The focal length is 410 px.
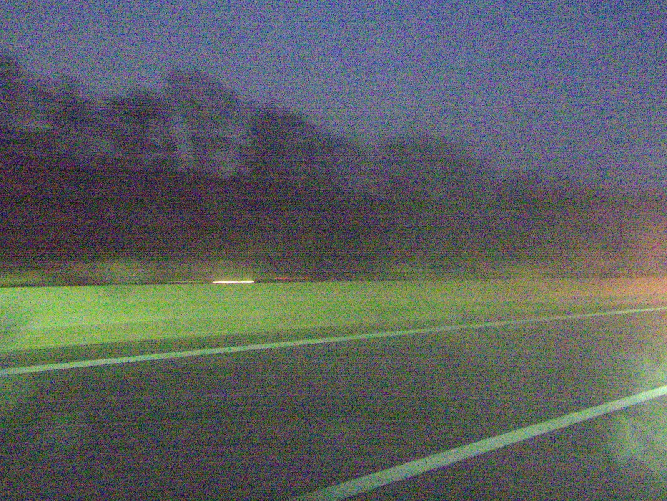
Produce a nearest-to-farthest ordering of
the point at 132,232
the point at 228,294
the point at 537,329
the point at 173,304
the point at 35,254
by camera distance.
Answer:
the point at 173,304 < the point at 228,294 < the point at 537,329 < the point at 35,254 < the point at 132,232

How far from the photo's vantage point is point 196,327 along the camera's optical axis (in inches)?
283

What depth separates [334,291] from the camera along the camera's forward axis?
900cm

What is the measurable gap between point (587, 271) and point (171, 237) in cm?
2846

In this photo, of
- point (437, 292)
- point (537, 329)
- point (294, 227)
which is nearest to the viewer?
point (537, 329)

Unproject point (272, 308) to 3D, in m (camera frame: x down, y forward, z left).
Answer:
(1.11, 8.13, 1.23)

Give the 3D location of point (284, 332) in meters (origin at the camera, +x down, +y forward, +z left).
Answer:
(1.51, 7.90, 0.96)

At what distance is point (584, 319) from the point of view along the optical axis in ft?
33.0

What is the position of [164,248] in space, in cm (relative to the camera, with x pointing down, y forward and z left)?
(-17, 3190, 1340)

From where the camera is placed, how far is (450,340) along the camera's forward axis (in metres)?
7.41

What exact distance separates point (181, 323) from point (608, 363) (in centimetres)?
675

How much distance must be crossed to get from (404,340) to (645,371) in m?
3.38

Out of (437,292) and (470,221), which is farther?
(470,221)

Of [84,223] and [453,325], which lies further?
[84,223]

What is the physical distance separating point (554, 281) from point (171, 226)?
29407 mm

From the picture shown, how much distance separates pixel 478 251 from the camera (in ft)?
166

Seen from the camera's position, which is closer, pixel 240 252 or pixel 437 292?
pixel 437 292

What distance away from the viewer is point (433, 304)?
10490 mm

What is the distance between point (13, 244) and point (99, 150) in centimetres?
880

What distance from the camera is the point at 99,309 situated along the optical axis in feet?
21.4

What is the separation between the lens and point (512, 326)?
8.89m

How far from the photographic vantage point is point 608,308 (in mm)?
12520

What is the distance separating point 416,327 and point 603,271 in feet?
36.3
